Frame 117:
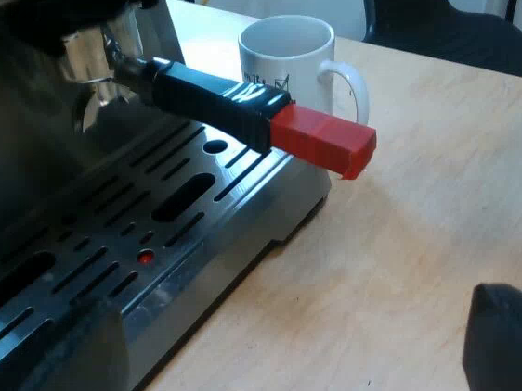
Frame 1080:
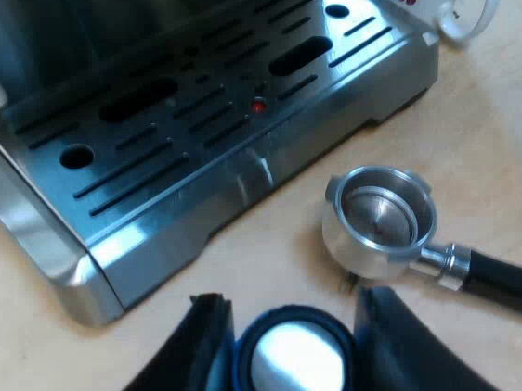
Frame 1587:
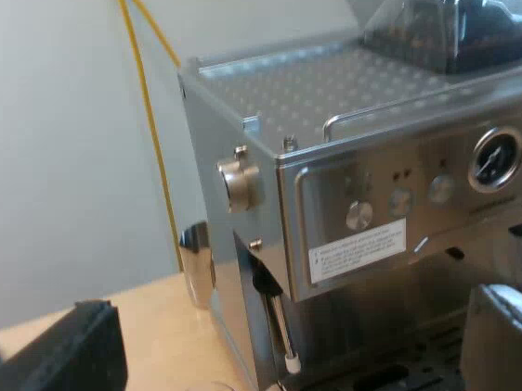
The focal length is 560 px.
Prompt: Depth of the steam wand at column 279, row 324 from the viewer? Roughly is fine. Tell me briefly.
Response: 48 cm, roughly.

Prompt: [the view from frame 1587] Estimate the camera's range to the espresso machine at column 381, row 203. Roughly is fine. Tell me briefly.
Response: 35 cm from the camera.

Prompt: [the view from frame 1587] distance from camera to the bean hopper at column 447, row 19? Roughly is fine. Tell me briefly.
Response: Roughly 41 cm from the viewpoint.

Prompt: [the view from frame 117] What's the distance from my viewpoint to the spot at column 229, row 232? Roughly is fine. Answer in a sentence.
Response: It's 36 cm away.

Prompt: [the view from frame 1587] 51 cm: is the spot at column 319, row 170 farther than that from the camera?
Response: No.

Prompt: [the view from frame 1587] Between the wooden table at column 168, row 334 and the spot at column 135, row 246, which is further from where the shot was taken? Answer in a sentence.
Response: That would be the spot at column 135, row 246.

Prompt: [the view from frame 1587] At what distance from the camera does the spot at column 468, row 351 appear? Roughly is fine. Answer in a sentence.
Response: It's about 12 cm away.

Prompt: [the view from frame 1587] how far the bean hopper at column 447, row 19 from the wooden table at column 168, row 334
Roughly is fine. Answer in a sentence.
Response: They're about 48 cm apart.

